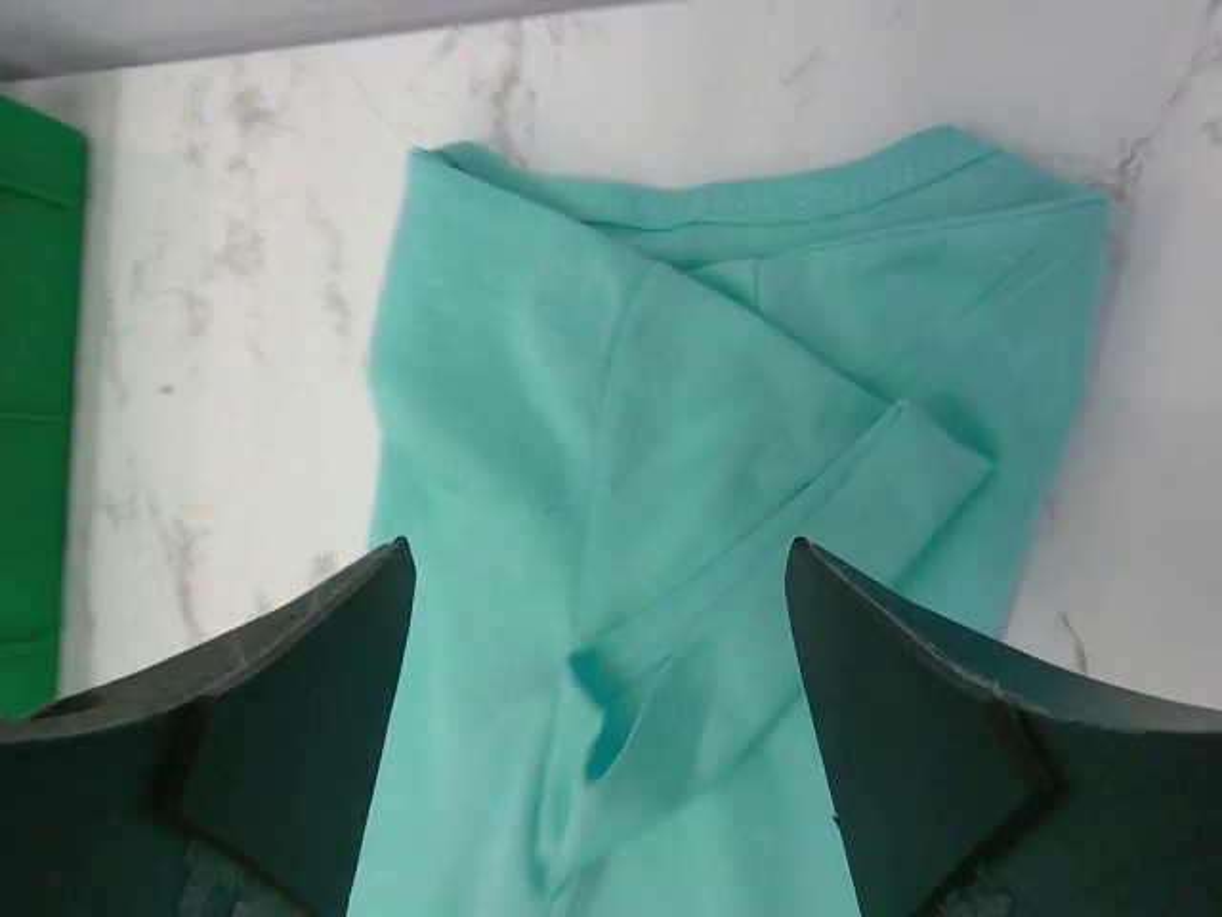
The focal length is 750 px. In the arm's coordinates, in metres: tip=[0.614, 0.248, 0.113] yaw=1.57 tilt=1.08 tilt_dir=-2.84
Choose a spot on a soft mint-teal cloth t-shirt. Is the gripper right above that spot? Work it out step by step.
Soft mint-teal cloth t-shirt: pixel (642, 386)
Going straight down, the gripper lands at: (746, 563)
Offset right in the image: about -0.033 m
Offset up in the image: about 0.058 m
Image right, in the arm's axes = (cos(yaw), sin(yaw)) = (cos(1.57), sin(1.57)) = (0.001, 1.000)
Image up, in the arm's axes = (-sin(yaw), cos(yaw)) = (-1.000, 0.001)
Move = offset right * image right + offset up * image up = -0.033 * (0.001, 1.000) + 0.058 * (-1.000, 0.001) = (-0.058, -0.033) m
Goal = tip + move = (0.614, 0.248) + (-0.058, -0.033) = (0.556, 0.215) m
Length of the move = sqrt((-0.058)^2 + (-0.033)^2) = 0.067 m
Lined up (within 0.02 m)? 0.067 >= 0.02, so no
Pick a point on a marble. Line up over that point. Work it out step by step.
Marble: pixel (243, 205)
Going straight down, the gripper lands at: (746, 563)
Offset right in the image: about -0.252 m
Offset up in the image: about 0.178 m
Image right, in the arm's axes = (cos(yaw), sin(yaw)) = (cos(1.57), sin(1.57)) = (0.001, 1.000)
Image up, in the arm's axes = (-sin(yaw), cos(yaw)) = (-1.000, 0.001)
Move = offset right * image right + offset up * image up = -0.252 * (0.001, 1.000) + 0.178 * (-1.000, 0.001) = (-0.178, -0.252) m
Goal = tip + move = (0.614, 0.248) + (-0.178, -0.252) = (0.436, -0.004) m
Length of the move = sqrt((-0.178)^2 + (-0.252)^2) = 0.309 m
Lined up before moving (within 0.02 m)? 0.309 >= 0.02, so no
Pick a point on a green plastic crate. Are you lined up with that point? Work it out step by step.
Green plastic crate: pixel (44, 153)
Going straight down, the gripper lands at: (746, 563)
Offset right in the image: about -0.383 m
Offset up in the image: about 0.228 m
Image right, in the arm's axes = (cos(yaw), sin(yaw)) = (cos(1.57), sin(1.57)) = (0.001, 1.000)
Image up, in the arm's axes = (-sin(yaw), cos(yaw)) = (-1.000, 0.001)
Move = offset right * image right + offset up * image up = -0.383 * (0.001, 1.000) + 0.228 * (-1.000, 0.001) = (-0.228, -0.383) m
Goal = tip + move = (0.614, 0.248) + (-0.228, -0.383) = (0.386, -0.135) m
Length of the move = sqrt((-0.228)^2 + (-0.383)^2) = 0.446 m
Lined up (within 0.02 m)? 0.446 >= 0.02, so no
